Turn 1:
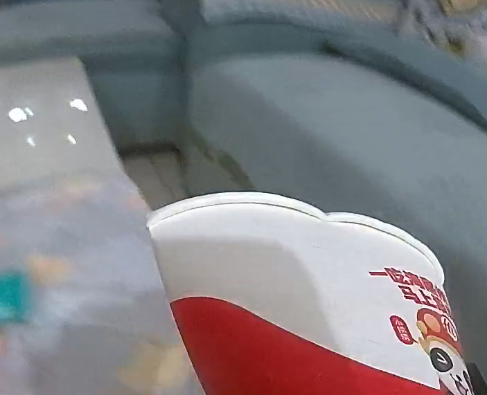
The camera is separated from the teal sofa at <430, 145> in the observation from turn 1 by 0.638m.
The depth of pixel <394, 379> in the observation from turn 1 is 0.074m.
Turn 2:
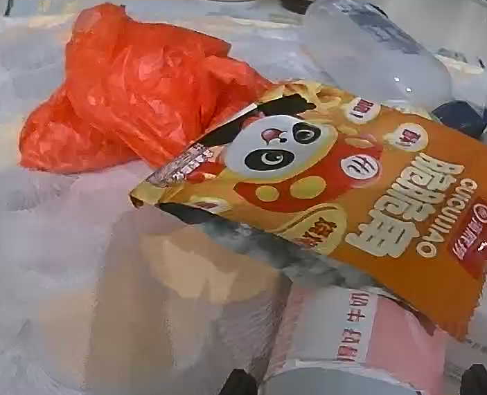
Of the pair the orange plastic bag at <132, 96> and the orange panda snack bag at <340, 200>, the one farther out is the orange plastic bag.
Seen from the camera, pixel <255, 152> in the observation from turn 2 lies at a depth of 0.129m.
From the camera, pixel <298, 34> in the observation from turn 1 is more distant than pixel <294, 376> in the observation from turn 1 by 1.001m.
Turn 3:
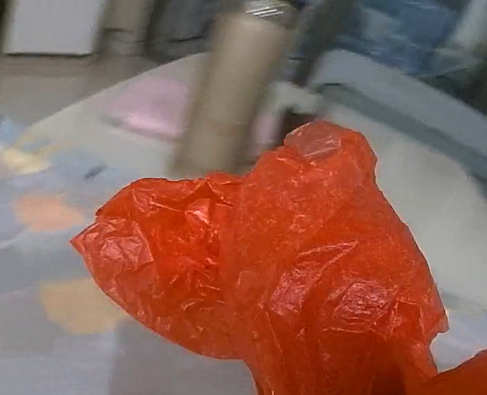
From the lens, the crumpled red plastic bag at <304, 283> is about 0.081m away.
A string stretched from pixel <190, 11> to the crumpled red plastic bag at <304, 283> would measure 3.162m.
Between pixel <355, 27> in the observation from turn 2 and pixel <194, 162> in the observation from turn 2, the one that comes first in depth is pixel <194, 162> in the observation from turn 2.
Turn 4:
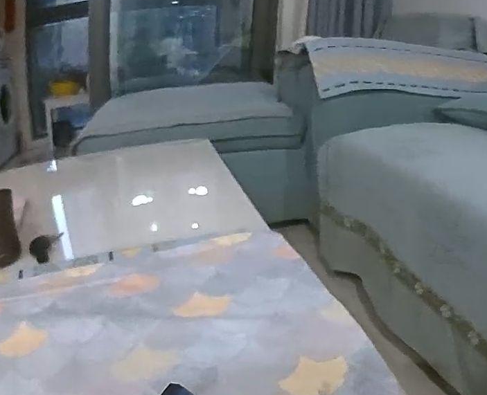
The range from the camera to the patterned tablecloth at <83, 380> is 0.307m.
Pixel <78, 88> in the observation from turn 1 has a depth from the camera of 0.760m.
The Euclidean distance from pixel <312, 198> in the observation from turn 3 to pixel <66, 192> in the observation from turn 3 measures 0.284m.
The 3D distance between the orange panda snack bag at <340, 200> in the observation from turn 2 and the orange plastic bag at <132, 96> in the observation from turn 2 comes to 0.091m.
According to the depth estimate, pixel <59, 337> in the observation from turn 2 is 0.126m from the camera.
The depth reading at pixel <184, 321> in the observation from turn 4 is 0.376m.
